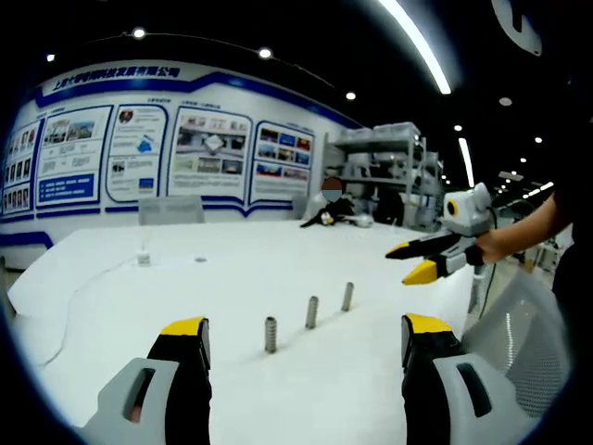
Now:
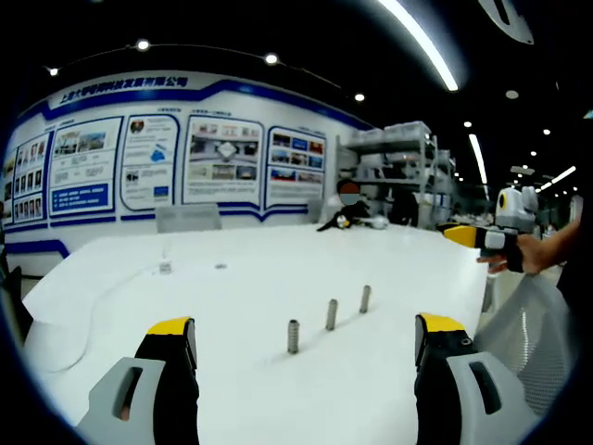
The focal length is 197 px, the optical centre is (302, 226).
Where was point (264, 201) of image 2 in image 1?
[249, 196]
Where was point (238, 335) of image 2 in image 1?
[215, 331]
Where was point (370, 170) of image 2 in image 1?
[356, 168]
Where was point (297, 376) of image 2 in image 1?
[275, 376]
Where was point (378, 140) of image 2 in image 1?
[366, 139]
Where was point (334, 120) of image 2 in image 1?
[324, 118]
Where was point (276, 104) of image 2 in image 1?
[266, 99]
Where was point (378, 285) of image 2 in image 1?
[360, 283]
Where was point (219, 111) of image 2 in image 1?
[208, 104]
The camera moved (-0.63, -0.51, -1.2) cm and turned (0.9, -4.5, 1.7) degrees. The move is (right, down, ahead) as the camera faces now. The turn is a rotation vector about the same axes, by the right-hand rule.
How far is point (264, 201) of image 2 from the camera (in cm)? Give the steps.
Same point in image 1: (249, 196)
Lens distortion: small
With the camera's turn undone = (249, 196) rotated by (-0.9, 4.5, -1.7) degrees = (265, 201)
Disparity in x = 265 - 264 = 1 px, too small to triangulate
Depth by eye ≈ 244.0 cm
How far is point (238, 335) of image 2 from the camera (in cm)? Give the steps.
Same point in image 1: (215, 331)
Lens distortion: too large to triangulate
Depth by eye ≈ 26.9 cm
